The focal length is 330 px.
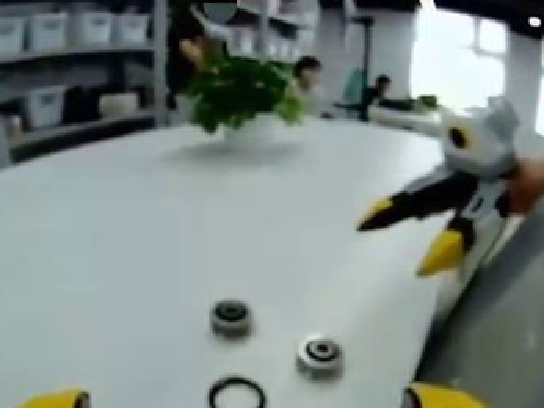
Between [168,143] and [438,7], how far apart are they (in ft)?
16.85

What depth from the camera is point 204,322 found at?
1.043 feet

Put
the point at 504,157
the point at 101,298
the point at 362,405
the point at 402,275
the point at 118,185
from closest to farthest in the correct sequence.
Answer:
the point at 362,405, the point at 504,157, the point at 101,298, the point at 402,275, the point at 118,185

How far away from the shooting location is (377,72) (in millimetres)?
4893

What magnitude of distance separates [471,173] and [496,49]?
17.395 ft

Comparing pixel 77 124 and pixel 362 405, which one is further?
pixel 77 124

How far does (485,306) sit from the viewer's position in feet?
0.96

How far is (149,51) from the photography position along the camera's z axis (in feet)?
8.02

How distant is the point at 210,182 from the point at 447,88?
4928mm

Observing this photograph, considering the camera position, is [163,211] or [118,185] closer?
[163,211]

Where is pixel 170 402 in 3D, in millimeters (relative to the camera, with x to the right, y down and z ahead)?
(-79, 157, 222)

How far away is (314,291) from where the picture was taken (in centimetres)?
38.1

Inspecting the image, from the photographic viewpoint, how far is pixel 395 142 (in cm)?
142.0

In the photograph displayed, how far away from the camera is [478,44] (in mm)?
3934

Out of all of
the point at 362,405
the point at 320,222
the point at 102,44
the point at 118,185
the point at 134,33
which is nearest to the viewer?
the point at 362,405

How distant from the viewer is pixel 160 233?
49.1cm

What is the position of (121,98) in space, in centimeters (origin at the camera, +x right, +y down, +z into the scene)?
(-116.1, -86.7, 236.0)

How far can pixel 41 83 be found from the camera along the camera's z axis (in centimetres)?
205.5

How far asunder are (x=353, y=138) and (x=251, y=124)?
60.7cm

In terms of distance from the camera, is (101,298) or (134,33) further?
(134,33)

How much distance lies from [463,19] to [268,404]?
5.65 meters

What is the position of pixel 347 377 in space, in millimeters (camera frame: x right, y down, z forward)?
(70, 150, 262)

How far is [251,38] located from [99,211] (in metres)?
3.34
